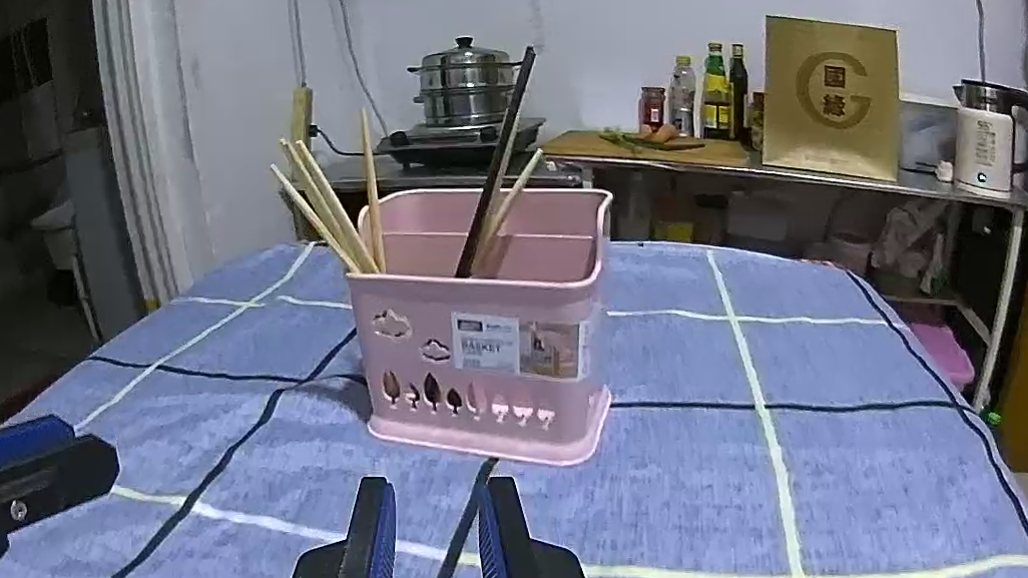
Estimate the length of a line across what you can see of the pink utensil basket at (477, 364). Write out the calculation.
Physical size ≈ 14.1 cm
Edges: (356, 324), (597, 327)
Size in pixels = √((597 - 356)² + (327 - 324)²) = 241 px
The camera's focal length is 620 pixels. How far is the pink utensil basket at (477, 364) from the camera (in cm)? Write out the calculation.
Depth = focal length · physical size / size in pixels = 620 · 14.1 / 241 = 36.3 cm
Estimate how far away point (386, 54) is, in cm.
174.8
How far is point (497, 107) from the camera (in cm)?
141.2
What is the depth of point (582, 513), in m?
0.304
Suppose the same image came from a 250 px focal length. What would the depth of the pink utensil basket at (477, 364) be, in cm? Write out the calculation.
Depth = focal length · physical size / size in pixels = 250 · 14.1 / 241 = 14.6 cm
